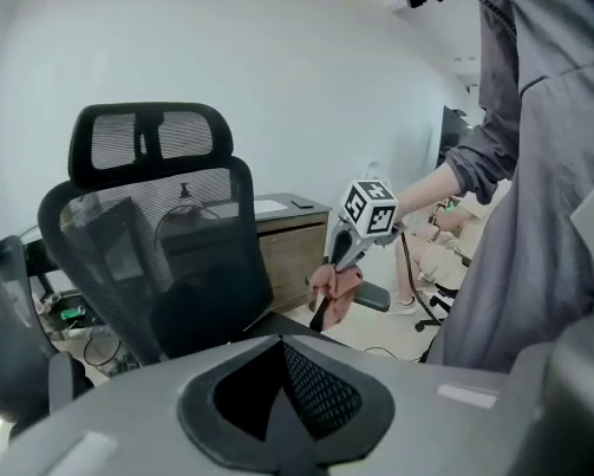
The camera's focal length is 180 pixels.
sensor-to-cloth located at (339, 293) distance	390 mm
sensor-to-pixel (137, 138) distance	252 mm
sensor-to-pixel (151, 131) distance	275 mm
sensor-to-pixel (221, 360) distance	68 mm
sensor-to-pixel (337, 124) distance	1237 mm
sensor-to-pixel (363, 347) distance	958 mm
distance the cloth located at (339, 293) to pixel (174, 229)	406 mm
